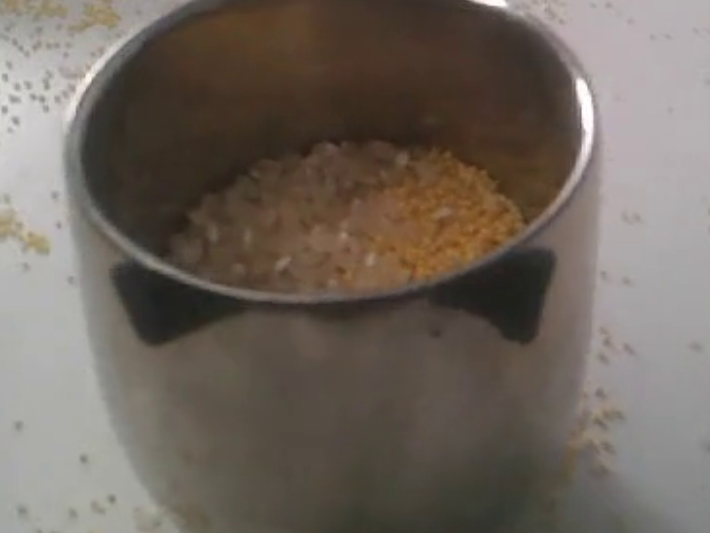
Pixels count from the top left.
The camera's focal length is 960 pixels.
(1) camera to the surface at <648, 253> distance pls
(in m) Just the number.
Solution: 0.211
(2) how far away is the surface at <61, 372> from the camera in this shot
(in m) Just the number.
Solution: 0.185
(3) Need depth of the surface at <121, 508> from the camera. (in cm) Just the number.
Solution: 16.7
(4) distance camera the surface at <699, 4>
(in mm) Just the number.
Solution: 280
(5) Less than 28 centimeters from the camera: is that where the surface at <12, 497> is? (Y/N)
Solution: Y
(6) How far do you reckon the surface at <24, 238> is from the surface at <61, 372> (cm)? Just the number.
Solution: 3.8
